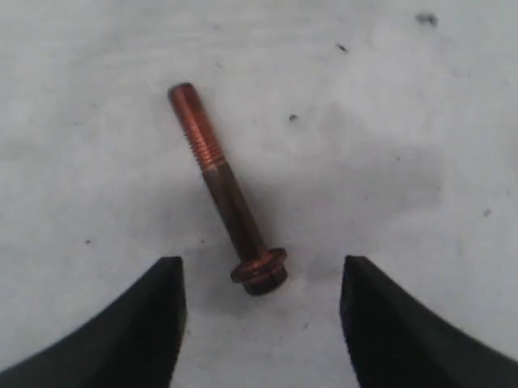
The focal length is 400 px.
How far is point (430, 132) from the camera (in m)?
0.154
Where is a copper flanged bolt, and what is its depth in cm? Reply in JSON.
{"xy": [261, 272], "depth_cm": 12.9}
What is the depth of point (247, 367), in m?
0.145
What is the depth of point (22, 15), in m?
0.123
